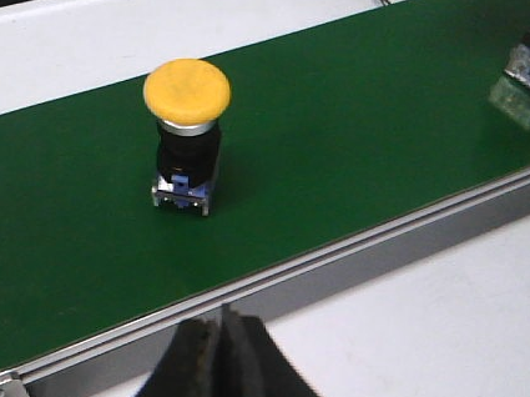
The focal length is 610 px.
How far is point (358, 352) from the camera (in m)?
0.353
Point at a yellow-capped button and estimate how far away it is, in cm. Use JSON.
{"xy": [186, 93], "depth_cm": 25.8}
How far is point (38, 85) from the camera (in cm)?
45.7
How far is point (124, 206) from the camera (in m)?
0.318
